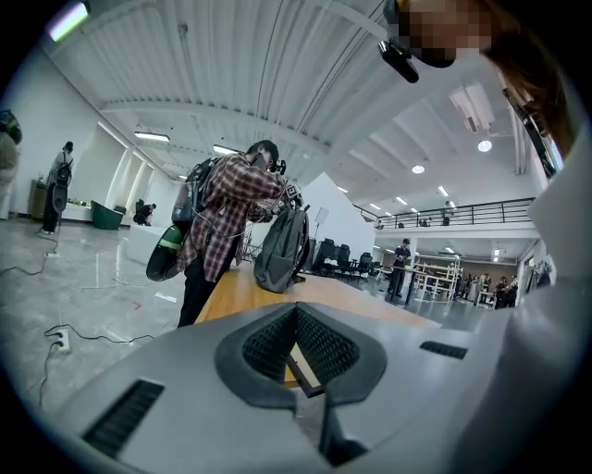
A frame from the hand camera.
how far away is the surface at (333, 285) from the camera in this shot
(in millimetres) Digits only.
1057
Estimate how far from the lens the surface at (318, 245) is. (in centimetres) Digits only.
401.2
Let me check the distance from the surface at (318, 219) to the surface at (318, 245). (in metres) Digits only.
0.850
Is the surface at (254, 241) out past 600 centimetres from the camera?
no
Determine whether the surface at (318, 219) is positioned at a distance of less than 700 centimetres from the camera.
yes
